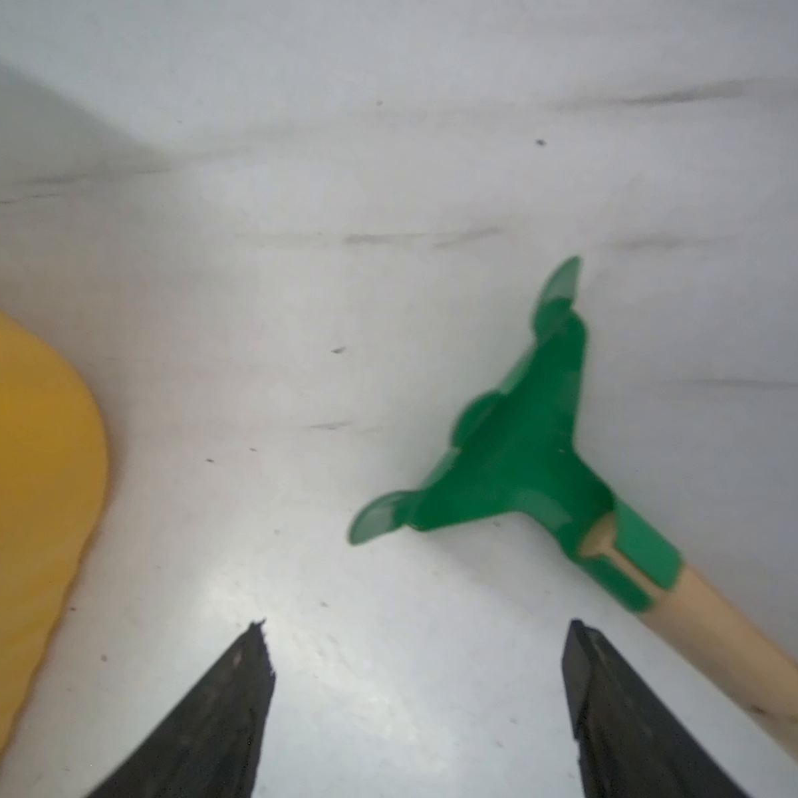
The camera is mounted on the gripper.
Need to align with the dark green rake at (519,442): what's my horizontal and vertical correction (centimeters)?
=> right by 2.6 centimeters, up by 2.4 centimeters
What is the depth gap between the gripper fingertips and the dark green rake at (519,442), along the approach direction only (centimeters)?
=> roughly 4.1 centimeters
